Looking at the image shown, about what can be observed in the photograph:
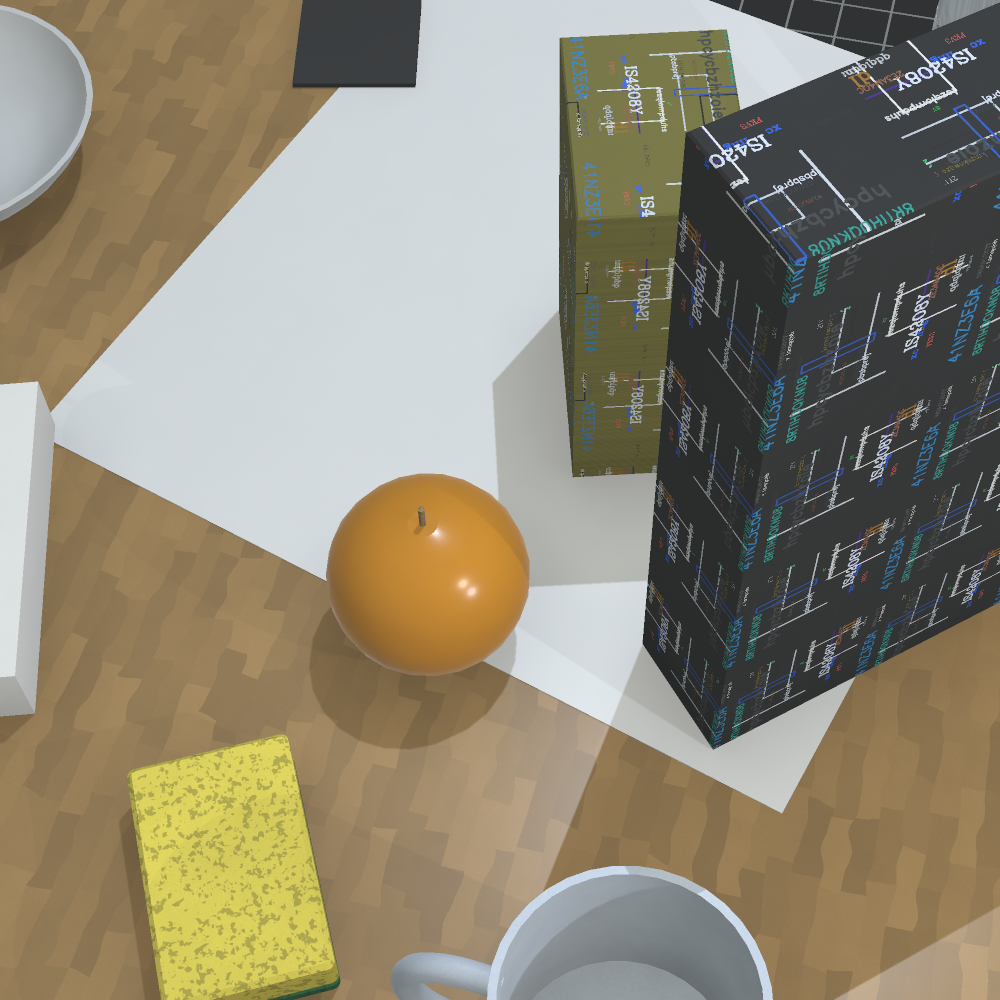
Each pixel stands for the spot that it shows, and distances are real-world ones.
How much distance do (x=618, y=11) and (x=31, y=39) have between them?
302mm

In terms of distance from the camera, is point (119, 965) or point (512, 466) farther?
point (512, 466)

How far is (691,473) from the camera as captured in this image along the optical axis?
0.599 metres

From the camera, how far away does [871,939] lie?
66.4 centimetres

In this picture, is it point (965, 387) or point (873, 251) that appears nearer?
point (873, 251)

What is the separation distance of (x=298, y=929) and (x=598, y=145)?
30.6 cm

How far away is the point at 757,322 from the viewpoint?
1.647ft

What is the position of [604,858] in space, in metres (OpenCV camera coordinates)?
(0.040, 0.137, 0.684)

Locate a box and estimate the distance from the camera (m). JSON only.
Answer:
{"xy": [625, 227], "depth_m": 0.648}

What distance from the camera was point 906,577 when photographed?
26.33 inches

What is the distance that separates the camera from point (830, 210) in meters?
0.475

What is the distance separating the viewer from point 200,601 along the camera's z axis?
0.752m

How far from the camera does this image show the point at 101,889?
68.2 cm

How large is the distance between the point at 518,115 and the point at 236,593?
302mm

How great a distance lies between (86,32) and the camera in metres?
0.946

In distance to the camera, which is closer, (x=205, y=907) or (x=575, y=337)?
(x=205, y=907)

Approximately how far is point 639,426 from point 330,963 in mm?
255

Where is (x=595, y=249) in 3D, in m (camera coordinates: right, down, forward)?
(0.035, -0.092, 0.657)
